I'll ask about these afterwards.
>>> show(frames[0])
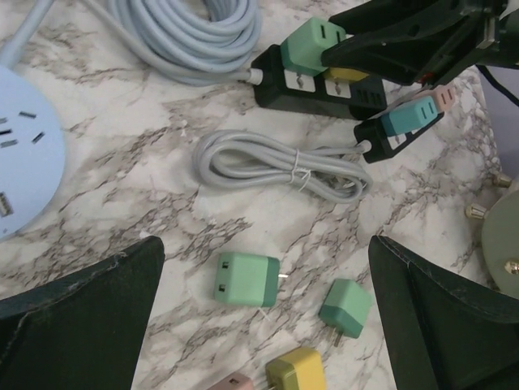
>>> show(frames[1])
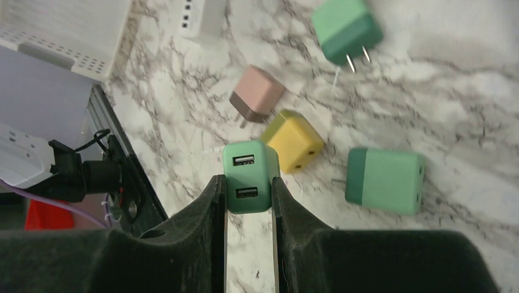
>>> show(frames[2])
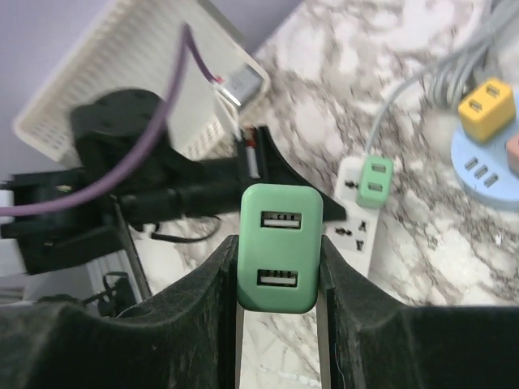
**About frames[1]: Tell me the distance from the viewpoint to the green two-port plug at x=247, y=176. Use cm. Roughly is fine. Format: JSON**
{"value_cm": 14}

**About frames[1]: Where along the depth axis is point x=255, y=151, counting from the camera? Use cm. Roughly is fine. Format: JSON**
{"value_cm": 14}

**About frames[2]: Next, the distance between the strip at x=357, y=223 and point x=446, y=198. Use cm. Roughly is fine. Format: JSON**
{"value_cm": 10}

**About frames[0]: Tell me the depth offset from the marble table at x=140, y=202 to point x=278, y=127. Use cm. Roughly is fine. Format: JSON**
{"value_cm": 8}

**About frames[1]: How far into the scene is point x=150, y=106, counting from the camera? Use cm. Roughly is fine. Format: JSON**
{"value_cm": 46}

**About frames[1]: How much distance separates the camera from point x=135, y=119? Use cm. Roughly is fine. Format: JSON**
{"value_cm": 49}

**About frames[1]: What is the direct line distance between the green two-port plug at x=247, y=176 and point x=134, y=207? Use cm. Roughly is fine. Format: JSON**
{"value_cm": 41}

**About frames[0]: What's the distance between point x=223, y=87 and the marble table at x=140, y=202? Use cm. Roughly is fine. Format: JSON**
{"value_cm": 13}

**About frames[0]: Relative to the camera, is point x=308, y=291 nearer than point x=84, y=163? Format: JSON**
{"value": false}

